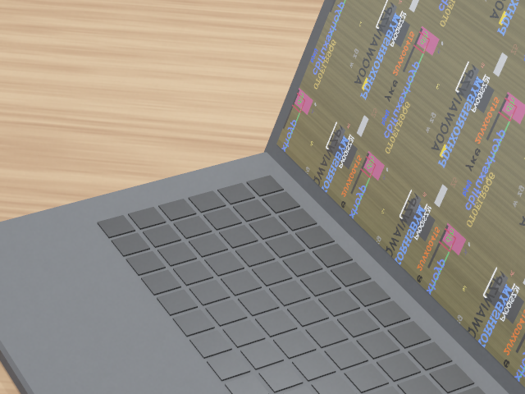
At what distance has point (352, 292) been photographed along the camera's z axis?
0.819 m

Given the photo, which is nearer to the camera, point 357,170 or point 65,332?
point 65,332

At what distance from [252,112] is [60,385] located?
29.8cm

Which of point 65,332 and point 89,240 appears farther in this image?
point 89,240

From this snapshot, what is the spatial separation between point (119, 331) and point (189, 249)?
7.9 centimetres

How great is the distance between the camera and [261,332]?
2.590 ft

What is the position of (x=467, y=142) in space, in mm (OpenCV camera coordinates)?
(105, -28, 793)

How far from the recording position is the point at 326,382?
0.759 m

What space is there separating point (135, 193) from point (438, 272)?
19.0cm

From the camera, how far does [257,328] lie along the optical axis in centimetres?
79.1

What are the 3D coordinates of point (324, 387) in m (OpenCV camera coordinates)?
(0.030, 0.093, 0.755)

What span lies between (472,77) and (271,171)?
16.6 centimetres

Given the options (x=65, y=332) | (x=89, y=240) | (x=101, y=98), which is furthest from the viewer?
(x=101, y=98)

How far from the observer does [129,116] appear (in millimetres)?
983

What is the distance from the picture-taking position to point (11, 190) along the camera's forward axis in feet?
2.977

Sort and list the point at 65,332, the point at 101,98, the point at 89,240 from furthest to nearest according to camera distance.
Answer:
the point at 101,98 > the point at 89,240 > the point at 65,332

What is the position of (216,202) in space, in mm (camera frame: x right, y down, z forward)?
(-27, 3, 884)

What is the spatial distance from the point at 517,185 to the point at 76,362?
0.770 ft

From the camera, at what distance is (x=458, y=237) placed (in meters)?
0.794

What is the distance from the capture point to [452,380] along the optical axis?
0.764 meters

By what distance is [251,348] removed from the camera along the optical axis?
30.60 inches

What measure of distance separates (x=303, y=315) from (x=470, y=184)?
10.9 centimetres

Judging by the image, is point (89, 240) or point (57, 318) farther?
point (89, 240)
